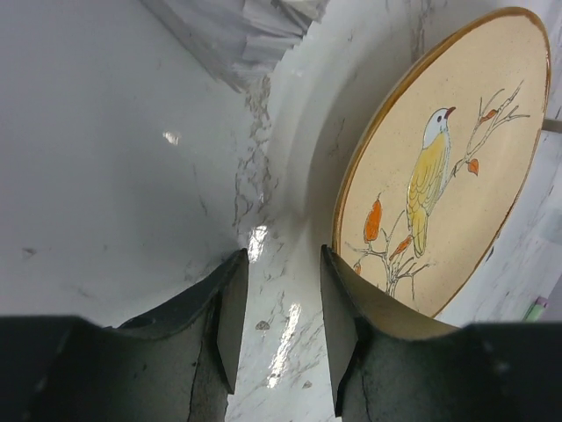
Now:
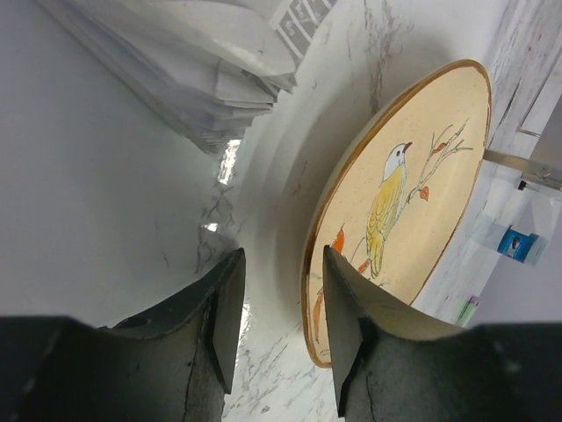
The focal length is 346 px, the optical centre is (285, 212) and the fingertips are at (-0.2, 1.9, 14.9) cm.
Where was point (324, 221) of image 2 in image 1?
[353, 188]
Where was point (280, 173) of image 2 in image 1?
[315, 129]
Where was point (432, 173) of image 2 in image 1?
[482, 144]
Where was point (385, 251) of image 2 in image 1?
[430, 228]
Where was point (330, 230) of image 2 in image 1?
[365, 199]
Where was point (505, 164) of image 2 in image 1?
out of view
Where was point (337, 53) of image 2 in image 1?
[374, 3]
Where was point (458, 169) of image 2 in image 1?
[513, 140]
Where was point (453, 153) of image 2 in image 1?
[506, 121]
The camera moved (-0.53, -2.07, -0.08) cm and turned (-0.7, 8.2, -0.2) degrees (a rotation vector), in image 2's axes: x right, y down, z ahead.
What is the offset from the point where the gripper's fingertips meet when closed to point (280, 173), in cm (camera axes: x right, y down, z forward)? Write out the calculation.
Match in image 1: (315, 129)
Lens distortion: small
Corrected for the turn = (315, 129) rotated by (0.7, -8.2, 0.2) degrees = (266, 125)
Disparity in y = 125 - 173 = -48 px
Pixels from centre = 125 - 212 = -87 px
Depth = (focal length × move down - pixels from centre × move ahead) / disparity = (346 × (-2.07) - (-87) × (-0.08)) / (-48) = (-716.22 - 6.96) / (-48) = -723.18 / (-48) = 15.1 cm
Right of the camera = (x - centre x) × depth / focal length = (280 - 285) × 15.1 / 346 = -0.2 cm
Down from the camera = (y - centre y) × depth / focal length = (173 - 212) × 15.1 / 346 = -1.7 cm
From the fingertips = (right, down, depth) - fingertips = (-0.2, -1.7, 15.1) - (-0.2, 1.9, 14.9) = (0.0, -3.6, 0.2) cm
Between the fingers? no
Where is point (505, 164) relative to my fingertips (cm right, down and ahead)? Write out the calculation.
Match in image 1: out of view, so can't triangulate
Estimated depth ≈ 28.3 cm
Right of the camera ≈ 18.2 cm
Down from the camera ≈ -3.9 cm
From the fingertips = (right, down, depth) - fingertips = (18.2, -3.9, 28.3) - (-0.2, 1.9, 14.9) = (18.4, -5.8, 13.4) cm
Between the fingers? no
